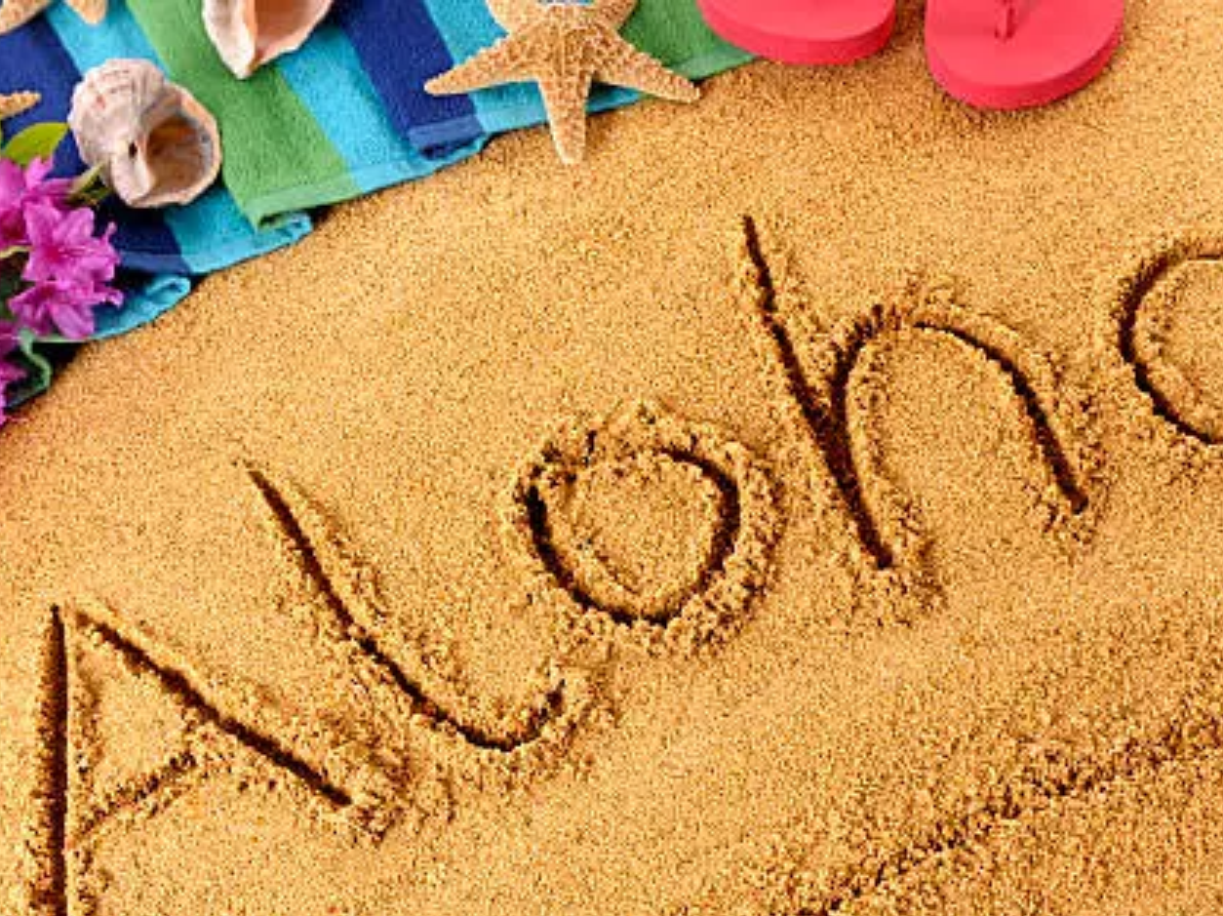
Prompt: Looking at the picture, what's the actual width of the seashell at (x=144, y=133) (meters)?
Response: 0.057 m

Prompt: From the camera, how far is the letter o in sand (meters)?
Response: 1.118 m

Prompt: What is the depth value of the purple flower at (x=65, y=273) (meters)?
Response: 1.167 m

Prompt: I'd like to know the width of the purple flower at (x=65, y=273). (Unit: meters)
Response: 0.058 m

Prompt: How much distance separates the camera from the seashell at (x=144, y=133) (meters)?
Response: 1.215 m

